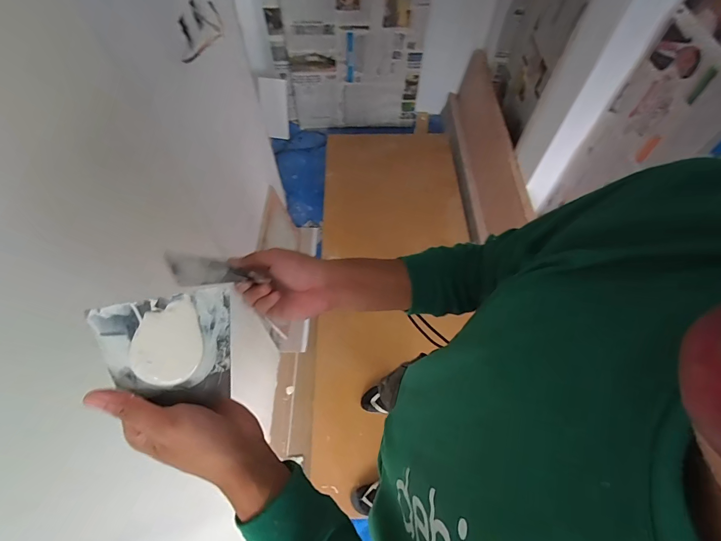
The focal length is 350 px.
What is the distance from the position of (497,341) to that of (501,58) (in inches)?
88.89

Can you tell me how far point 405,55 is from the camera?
2.056 m

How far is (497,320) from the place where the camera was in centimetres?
31.1

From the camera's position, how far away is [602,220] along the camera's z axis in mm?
254

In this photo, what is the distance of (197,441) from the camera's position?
0.929ft

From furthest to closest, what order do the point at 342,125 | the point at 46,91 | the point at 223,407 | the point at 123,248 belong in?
the point at 342,125 → the point at 123,248 → the point at 46,91 → the point at 223,407

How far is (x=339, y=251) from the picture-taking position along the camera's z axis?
197.1 centimetres

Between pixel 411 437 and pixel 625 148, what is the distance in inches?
51.03

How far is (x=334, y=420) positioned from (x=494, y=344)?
124.6cm

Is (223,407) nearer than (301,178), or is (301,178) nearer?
(223,407)

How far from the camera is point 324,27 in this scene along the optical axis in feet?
6.113

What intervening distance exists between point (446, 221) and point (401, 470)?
1.707 m

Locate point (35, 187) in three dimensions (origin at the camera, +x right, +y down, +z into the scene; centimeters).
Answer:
(-64.5, -16.4, 70.3)

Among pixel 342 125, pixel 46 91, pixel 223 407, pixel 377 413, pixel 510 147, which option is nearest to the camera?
pixel 223 407

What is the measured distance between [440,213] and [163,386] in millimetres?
1861

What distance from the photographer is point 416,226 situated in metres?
2.006

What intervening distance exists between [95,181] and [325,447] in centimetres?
114.4

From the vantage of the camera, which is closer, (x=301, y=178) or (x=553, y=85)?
(x=553, y=85)

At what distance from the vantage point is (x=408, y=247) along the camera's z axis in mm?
2003

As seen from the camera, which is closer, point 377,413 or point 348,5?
point 377,413

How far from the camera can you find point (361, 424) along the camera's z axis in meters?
1.404

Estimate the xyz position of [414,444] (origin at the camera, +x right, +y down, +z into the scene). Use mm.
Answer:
(60, 195, 398)

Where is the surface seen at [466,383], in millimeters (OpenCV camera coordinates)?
(97, 104, 325)
